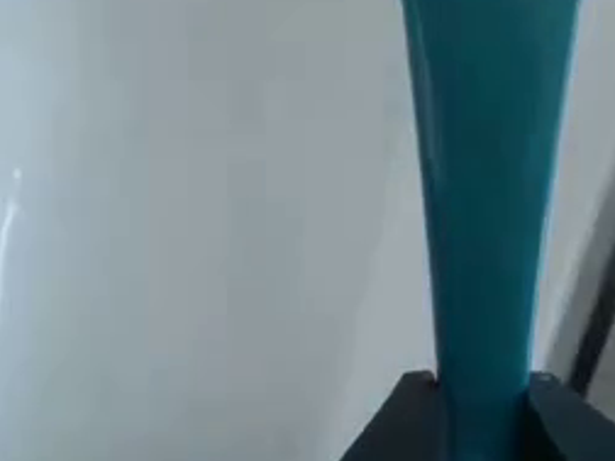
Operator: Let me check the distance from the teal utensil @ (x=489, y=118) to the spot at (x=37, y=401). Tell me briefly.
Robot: It's about 15.5 cm.
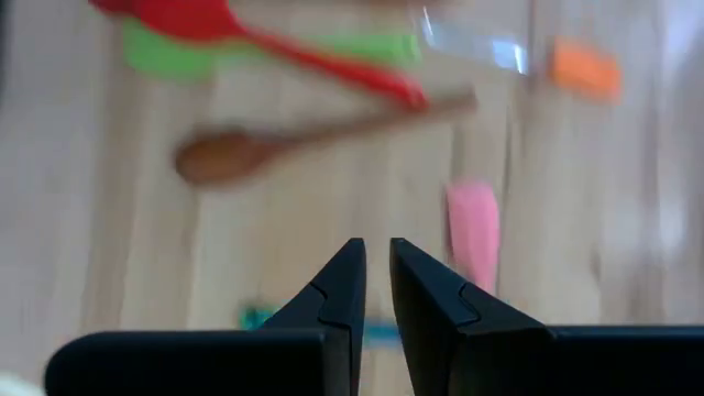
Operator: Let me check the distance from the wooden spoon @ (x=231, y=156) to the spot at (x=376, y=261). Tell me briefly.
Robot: It's about 12.6 cm.
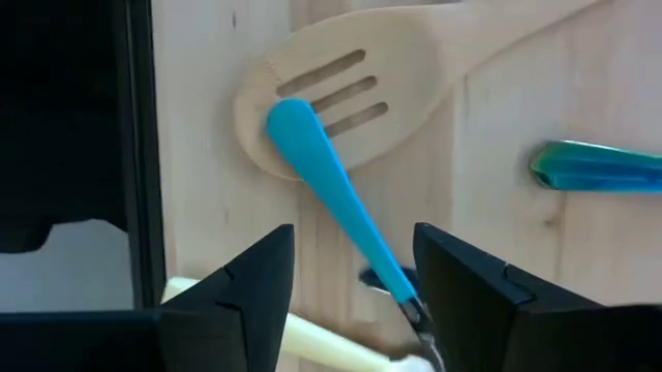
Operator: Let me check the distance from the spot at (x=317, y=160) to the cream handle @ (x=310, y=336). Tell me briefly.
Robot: It's about 8.1 cm.
